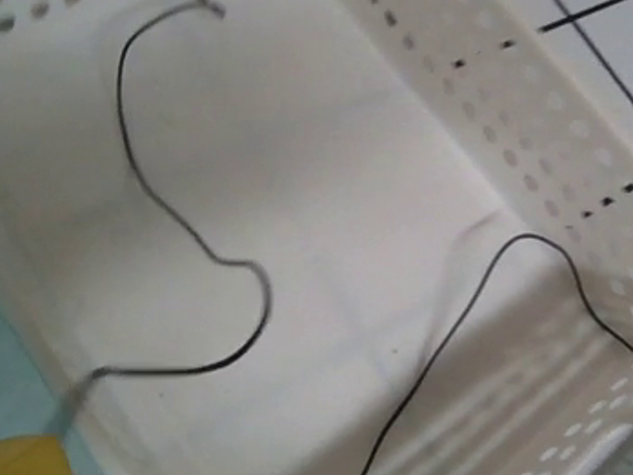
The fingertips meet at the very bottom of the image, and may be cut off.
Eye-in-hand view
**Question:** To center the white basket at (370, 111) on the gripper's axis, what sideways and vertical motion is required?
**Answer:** 1.0 inches to the left; 1.5 inches down

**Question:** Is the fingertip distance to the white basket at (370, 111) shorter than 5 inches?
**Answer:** no

